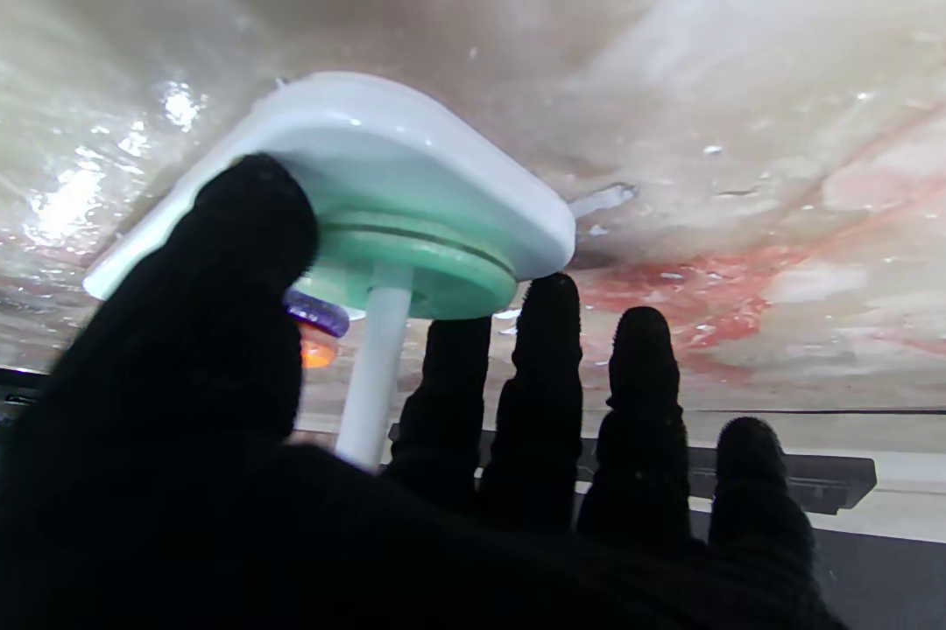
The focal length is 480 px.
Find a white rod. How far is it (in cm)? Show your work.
Position in the image: (360, 444)
Edges: (355, 362), (397, 371)
Size in the image = √((397 − 355)² + (371 − 362)²) = 43 px
True size ≈ 1.1 cm
Distance from the camera = focal length × true size ÷ size in the image = 480 × 1.1 ÷ 43 = 12.3 cm
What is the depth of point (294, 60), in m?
0.085
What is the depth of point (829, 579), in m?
0.382
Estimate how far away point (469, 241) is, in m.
0.111
